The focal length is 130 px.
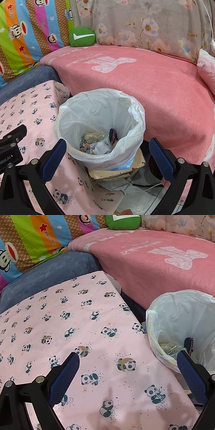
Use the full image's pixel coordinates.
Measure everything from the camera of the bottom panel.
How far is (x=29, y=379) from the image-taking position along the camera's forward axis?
245 millimetres

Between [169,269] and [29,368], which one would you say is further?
[169,269]

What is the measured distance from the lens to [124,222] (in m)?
0.938

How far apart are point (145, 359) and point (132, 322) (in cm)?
10.1

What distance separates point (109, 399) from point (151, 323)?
0.178 meters

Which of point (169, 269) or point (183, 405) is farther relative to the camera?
point (169, 269)

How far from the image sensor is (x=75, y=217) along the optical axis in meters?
0.799

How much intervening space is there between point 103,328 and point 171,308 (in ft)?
0.685

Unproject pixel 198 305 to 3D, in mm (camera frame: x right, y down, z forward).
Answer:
(271, -47, 309)

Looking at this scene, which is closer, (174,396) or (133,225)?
(174,396)

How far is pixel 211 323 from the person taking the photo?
29.2 centimetres

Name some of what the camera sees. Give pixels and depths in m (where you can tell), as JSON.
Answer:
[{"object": "white plastic bag", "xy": [195, 330], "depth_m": 0.364}, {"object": "striped monkey-print cover", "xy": [23, 222]}, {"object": "panda-print tablecloth", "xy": [54, 326], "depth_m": 0.346}]

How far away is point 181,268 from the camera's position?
0.352 m

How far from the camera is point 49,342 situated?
30.9 cm

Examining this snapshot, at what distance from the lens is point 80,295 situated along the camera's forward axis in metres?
0.420

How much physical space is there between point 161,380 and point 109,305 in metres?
0.237

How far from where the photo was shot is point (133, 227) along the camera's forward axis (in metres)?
0.974

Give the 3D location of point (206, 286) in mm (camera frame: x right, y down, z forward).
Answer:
(289, -105, 284)
